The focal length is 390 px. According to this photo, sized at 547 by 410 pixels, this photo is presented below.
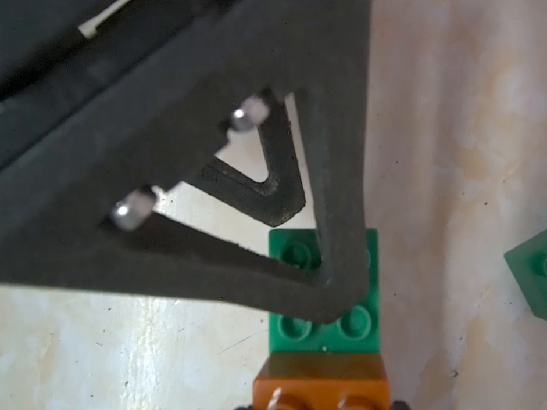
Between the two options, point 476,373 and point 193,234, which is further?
point 476,373

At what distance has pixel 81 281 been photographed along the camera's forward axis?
66mm

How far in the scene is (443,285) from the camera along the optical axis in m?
0.177

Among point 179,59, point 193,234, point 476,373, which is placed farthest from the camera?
point 476,373

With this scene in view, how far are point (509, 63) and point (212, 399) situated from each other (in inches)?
8.18

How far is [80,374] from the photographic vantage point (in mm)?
195

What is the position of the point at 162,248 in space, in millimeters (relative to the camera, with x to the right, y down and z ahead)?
(-19, 7, 72)

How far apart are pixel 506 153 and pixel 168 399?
19.4 cm

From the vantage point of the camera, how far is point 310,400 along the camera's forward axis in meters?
0.089

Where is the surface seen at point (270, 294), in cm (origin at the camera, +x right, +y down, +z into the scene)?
(0.0, 1.9, 8.9)

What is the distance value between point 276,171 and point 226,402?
0.360 feet

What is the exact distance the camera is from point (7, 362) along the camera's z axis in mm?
200

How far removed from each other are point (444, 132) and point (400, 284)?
72mm

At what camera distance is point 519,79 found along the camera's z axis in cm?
17.9

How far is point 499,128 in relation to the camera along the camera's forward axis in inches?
7.02

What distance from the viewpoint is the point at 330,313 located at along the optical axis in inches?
3.91

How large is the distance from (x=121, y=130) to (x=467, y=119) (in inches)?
6.81

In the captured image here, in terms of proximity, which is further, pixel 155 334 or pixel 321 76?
pixel 155 334

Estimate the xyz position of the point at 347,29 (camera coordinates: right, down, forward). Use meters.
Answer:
(0.012, -0.025, 0.060)

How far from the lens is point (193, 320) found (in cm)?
19.0

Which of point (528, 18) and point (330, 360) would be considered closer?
point (330, 360)

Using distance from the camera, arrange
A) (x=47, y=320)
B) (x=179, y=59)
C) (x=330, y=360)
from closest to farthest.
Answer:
(x=179, y=59)
(x=330, y=360)
(x=47, y=320)

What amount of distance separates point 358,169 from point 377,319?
4.9cm
